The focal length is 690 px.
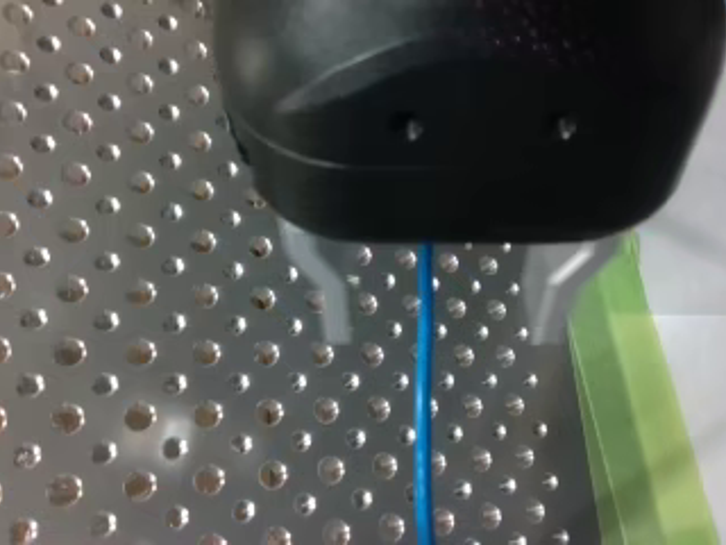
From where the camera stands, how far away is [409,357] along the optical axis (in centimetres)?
25.8

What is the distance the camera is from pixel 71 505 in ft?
0.642

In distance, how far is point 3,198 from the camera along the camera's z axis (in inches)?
8.69

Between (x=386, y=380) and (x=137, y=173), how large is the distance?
0.113 metres

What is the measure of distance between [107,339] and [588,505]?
0.620 feet

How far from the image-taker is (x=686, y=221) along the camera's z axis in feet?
1.192

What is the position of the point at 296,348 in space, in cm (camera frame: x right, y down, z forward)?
(-2.3, 2.7, 24.1)

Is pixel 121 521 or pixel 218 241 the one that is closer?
pixel 121 521

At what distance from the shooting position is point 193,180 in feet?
0.821

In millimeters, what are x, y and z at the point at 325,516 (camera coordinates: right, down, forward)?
(-12, 79, 223)

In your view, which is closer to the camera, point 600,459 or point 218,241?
point 218,241

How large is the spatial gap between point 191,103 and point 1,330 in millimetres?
106

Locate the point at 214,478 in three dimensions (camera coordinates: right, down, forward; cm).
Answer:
(-4.6, 6.3, 21.4)

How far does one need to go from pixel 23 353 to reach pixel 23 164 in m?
0.062

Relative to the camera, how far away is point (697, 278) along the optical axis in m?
0.349

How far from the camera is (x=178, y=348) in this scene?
0.225m

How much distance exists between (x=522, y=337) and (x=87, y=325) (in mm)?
166

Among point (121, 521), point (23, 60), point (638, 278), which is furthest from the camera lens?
point (638, 278)

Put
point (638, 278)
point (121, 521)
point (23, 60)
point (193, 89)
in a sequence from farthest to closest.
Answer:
point (638, 278) → point (193, 89) → point (23, 60) → point (121, 521)

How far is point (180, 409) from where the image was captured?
217 mm

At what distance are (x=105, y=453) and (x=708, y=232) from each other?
318 mm

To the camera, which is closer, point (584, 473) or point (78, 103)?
point (78, 103)

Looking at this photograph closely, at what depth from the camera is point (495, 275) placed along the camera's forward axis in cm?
29.1
